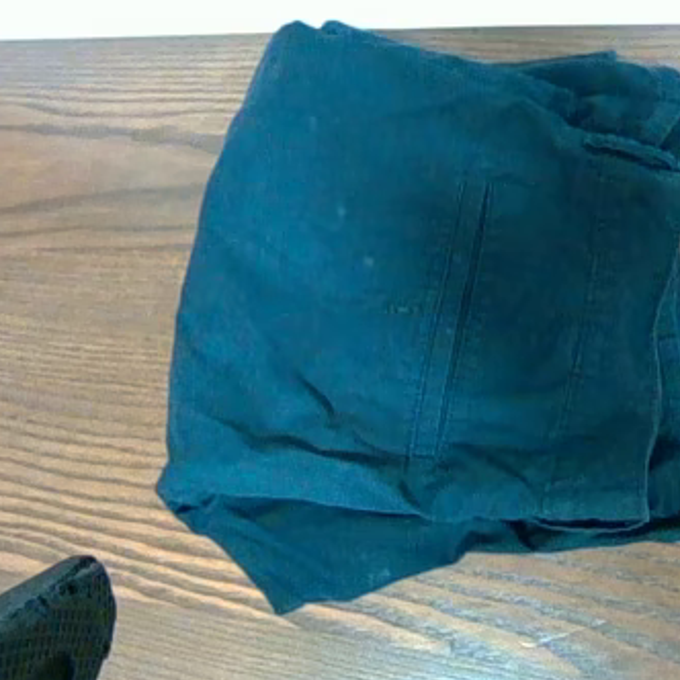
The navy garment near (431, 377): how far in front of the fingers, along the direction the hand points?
20.9 centimetres forward.
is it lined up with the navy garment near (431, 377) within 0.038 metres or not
No.
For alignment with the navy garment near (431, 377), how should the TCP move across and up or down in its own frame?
0.3 centimetres right, 7.6 centimetres down.
